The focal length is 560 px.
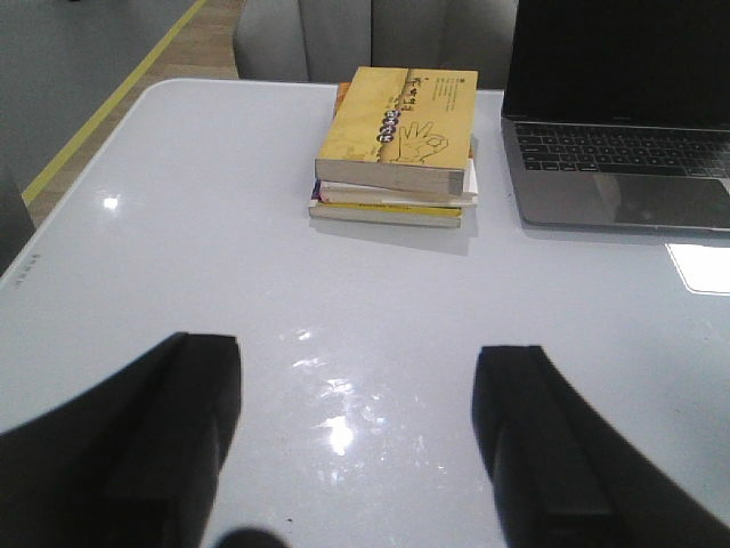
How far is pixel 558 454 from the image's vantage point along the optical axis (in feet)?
0.26

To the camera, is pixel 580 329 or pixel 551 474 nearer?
pixel 551 474

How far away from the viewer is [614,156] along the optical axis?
0.64 meters

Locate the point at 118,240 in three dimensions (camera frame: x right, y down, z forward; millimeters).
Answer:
(-239, -8, 542)

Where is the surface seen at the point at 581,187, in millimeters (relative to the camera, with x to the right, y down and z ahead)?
(229, -65, 597)

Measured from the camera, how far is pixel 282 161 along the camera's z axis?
64.7cm

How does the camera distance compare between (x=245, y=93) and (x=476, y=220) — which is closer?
(x=476, y=220)

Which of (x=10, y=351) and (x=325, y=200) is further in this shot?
(x=325, y=200)

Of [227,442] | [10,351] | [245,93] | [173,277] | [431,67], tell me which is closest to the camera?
[227,442]

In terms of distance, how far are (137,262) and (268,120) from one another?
277 mm

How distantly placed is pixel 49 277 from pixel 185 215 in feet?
0.44

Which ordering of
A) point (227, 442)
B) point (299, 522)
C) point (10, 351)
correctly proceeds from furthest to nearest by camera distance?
point (10, 351)
point (299, 522)
point (227, 442)

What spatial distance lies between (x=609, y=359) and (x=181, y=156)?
1.622ft

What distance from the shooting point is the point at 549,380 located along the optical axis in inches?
3.86

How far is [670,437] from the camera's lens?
39.1 centimetres

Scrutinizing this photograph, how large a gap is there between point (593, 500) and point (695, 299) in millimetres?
489

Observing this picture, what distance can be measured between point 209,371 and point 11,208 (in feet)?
2.34

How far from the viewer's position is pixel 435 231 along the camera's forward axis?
0.56 m

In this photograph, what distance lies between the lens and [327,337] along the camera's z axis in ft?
1.49

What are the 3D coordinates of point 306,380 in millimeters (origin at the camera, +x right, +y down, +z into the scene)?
(-45, 100, 424)

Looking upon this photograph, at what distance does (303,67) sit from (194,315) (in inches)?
25.92

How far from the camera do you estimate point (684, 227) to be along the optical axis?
0.55 metres

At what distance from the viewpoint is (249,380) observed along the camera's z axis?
0.42m
